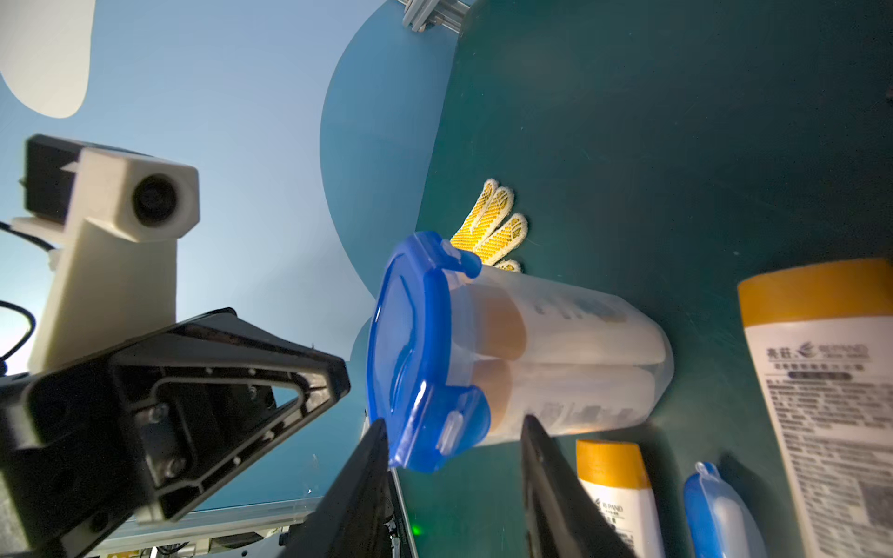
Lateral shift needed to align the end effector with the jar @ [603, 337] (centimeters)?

Right 7.0 cm

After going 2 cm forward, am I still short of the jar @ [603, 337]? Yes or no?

Yes

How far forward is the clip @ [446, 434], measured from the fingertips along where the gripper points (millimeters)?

6 mm

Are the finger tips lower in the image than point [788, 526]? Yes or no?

No

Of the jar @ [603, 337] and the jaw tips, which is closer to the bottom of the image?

The jaw tips

